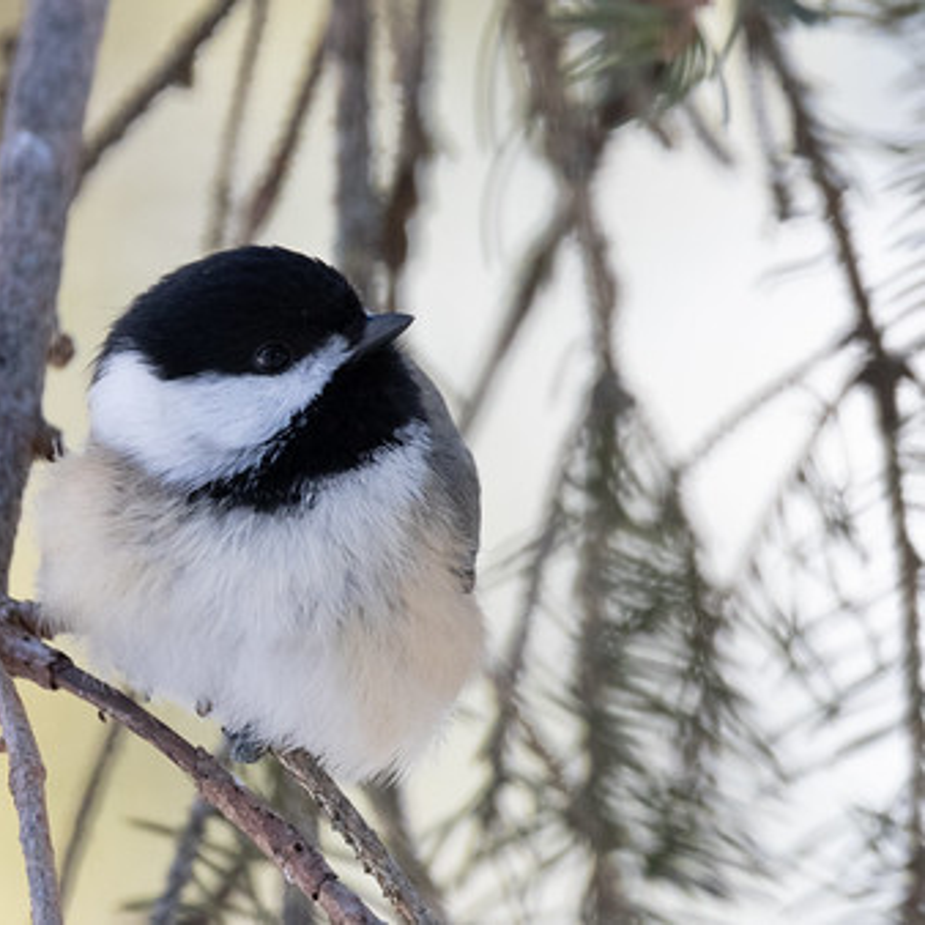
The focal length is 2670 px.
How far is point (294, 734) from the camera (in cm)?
37.2
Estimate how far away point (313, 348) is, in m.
0.378
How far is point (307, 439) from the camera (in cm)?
37.6
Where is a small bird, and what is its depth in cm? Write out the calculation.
Pixel: (269, 515)
Opposite edges: (181, 269), (368, 773)
Size in pixels = sqrt((368 - 181)**2 + (773 - 269)**2) = 538 px
True size ~ 7.5 cm
Distance = focal length * true size / size in pixels = 2670 * 7.5 / 538 = 37.2 cm
